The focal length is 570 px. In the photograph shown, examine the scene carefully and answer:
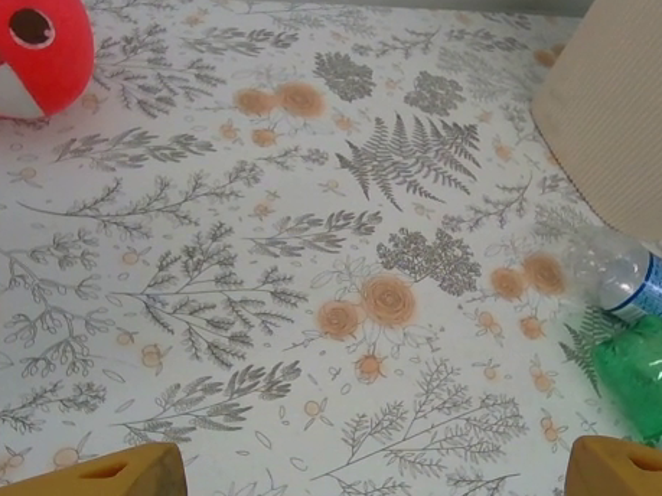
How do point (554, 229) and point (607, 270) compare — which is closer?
point (607, 270)

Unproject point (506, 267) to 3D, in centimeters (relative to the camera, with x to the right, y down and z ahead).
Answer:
(14.2, 1.6, 45.2)

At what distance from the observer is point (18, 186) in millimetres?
372

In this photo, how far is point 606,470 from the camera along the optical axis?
0.249 feet

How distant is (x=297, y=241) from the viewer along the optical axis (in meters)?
0.410

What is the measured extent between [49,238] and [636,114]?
1.462 ft

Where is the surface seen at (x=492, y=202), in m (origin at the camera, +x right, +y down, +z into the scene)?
(0.141, -0.039, 0.487)

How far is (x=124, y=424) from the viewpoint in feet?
1.034

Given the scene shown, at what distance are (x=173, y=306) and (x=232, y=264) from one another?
0.049 meters

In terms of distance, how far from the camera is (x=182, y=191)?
1.332 ft

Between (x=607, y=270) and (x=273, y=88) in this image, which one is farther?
(x=273, y=88)

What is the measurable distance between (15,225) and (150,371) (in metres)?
0.126

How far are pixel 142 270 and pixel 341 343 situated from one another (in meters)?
0.136

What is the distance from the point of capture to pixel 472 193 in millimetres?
485

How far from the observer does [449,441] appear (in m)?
0.360

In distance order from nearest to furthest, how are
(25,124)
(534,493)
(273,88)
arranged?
1. (534,493)
2. (25,124)
3. (273,88)

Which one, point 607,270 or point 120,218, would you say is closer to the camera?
point 120,218

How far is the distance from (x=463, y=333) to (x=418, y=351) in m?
0.040

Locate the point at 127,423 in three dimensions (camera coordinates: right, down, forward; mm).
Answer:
(-111, 96, 315)

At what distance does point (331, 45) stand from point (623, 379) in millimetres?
381

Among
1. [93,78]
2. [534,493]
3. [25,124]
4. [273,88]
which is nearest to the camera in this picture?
[534,493]

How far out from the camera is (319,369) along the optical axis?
362mm

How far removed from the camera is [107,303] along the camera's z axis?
34.9cm
